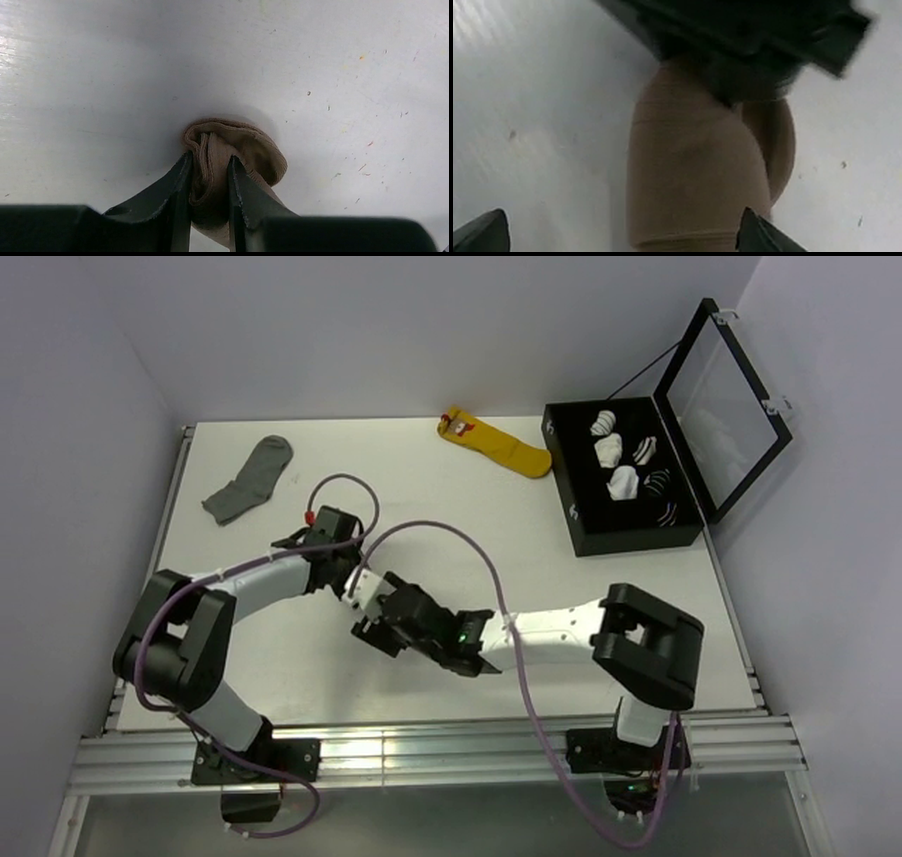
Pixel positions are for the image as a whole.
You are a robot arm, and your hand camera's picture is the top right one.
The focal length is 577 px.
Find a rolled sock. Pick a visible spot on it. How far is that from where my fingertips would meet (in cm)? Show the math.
Where the fingertips would meet: pixel (621, 228), depth ≈ 14.9 cm
Rolled sock: pixel (692, 189), depth ≈ 18.5 cm
Forward = object depth − fingertip depth = 18.5 − 14.9 = 3.6 cm
Right of the fingertips ≈ 2.1 cm
Down from the fingertips ≈ -0.8 cm
Straight-line distance = √(forward² + right² + down²) = √(3.6² + 2.1² + (-0.8)²) = 4.2 cm
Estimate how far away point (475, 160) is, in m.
0.21
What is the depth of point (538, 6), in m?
0.22
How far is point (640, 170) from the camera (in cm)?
19.1
